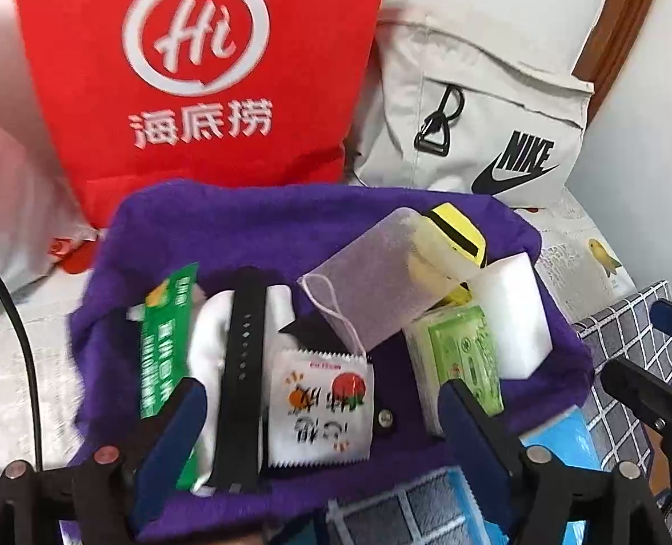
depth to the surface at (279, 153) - 9.7 inches
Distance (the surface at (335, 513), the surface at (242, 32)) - 11.1 inches
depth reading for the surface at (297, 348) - 8.0 inches
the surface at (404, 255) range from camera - 9.7 inches
